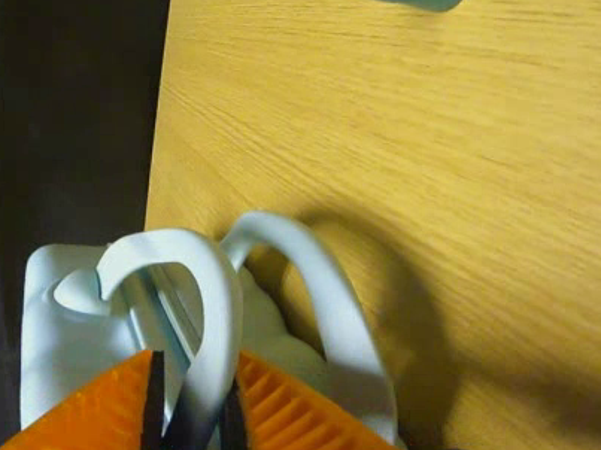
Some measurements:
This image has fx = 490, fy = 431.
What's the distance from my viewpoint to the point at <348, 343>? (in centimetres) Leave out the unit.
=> 14.6
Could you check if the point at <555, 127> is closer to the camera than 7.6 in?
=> Yes.
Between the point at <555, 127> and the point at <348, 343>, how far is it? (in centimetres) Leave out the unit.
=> 9.4
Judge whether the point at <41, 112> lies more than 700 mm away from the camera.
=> No.
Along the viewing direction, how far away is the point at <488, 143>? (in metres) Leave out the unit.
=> 0.137
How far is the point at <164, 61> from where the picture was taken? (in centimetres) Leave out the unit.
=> 43.1
